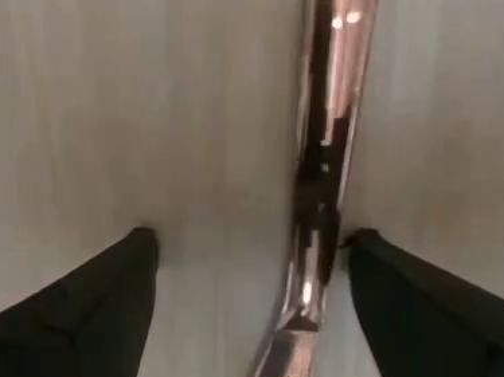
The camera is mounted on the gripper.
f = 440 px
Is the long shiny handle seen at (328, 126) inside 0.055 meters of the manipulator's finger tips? Yep
